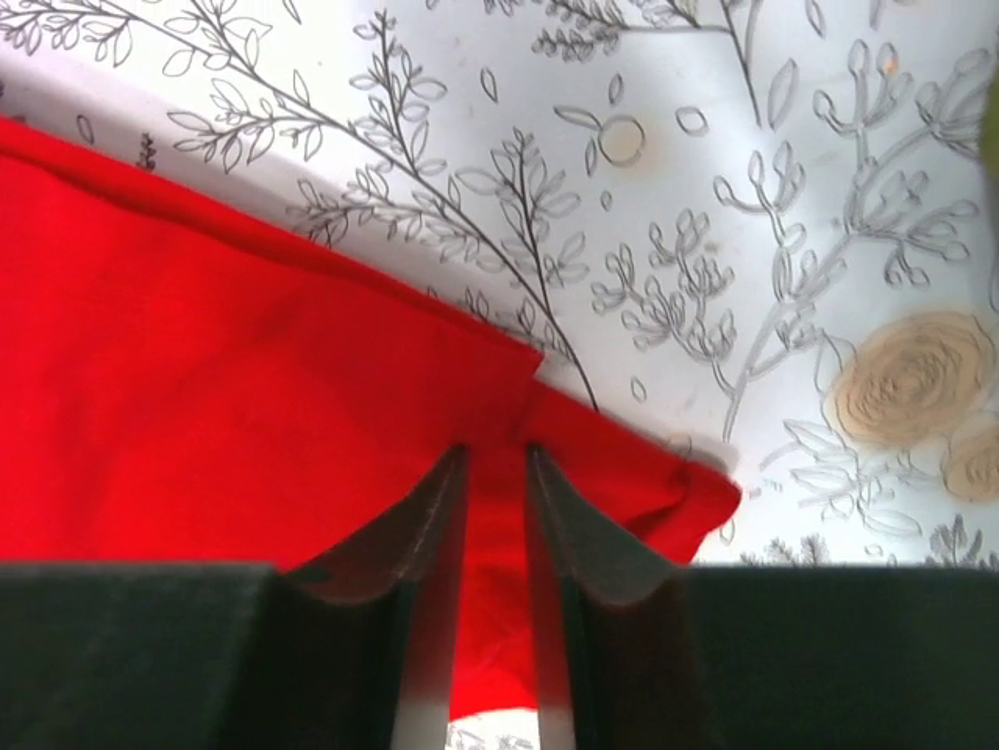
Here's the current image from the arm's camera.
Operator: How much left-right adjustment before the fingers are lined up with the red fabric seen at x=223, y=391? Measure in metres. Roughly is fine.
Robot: It comes to 0.06 metres to the left.
